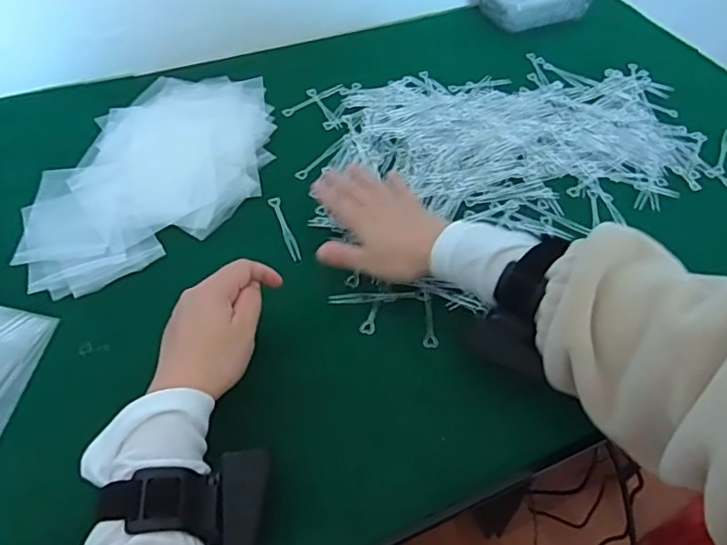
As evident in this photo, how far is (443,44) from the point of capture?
74.8 centimetres

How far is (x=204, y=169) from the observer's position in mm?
580

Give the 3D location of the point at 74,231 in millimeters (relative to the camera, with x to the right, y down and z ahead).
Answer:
(-266, -40, 544)

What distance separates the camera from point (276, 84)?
68.4 cm

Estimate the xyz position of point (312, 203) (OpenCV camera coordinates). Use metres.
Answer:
(-0.049, -0.070, 0.568)

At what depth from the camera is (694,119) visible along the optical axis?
0.638 metres

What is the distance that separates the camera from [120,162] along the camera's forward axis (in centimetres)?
59.0

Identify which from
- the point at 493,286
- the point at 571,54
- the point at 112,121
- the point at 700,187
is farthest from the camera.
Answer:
the point at 571,54

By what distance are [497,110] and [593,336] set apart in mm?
362

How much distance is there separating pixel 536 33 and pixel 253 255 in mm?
530

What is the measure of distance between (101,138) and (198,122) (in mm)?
103

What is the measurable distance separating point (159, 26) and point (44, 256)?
420mm

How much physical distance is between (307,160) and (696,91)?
0.490 metres

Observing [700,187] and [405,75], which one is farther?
[405,75]

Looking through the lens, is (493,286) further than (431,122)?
No

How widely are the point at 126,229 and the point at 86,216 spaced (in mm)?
46

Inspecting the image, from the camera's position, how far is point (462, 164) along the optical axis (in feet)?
1.945

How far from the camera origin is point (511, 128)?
2.031 feet

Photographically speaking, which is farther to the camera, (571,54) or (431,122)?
(571,54)

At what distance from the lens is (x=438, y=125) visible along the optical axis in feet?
2.054

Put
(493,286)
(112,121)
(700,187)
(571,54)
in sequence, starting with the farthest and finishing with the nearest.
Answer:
1. (571,54)
2. (112,121)
3. (700,187)
4. (493,286)

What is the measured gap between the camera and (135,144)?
605 millimetres

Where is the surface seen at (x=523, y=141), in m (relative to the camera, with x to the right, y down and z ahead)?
(0.177, -0.146, 0.609)
